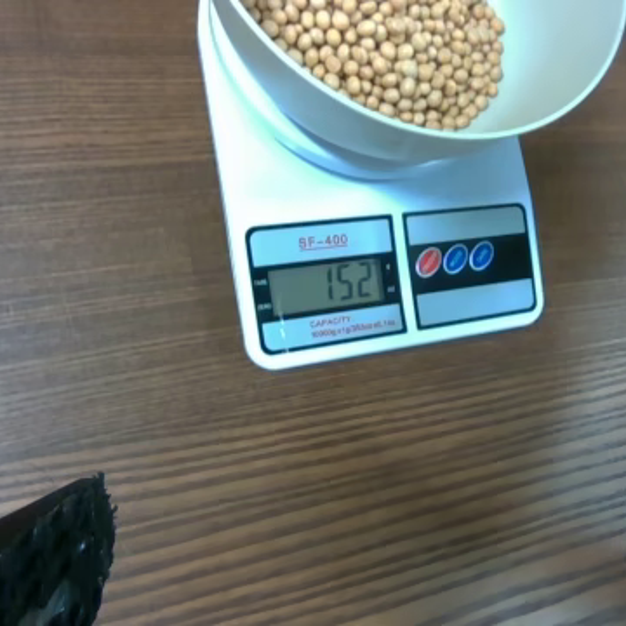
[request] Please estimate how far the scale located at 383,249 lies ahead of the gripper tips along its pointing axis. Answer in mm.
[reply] Around 178 millimetres to go.
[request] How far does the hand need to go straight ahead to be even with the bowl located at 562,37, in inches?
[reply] Close to 7.9 inches.
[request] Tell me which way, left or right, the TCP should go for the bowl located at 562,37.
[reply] Easy: right.
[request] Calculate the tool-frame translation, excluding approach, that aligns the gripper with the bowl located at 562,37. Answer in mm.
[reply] Move 76 millimetres to the right and 73 millimetres up.
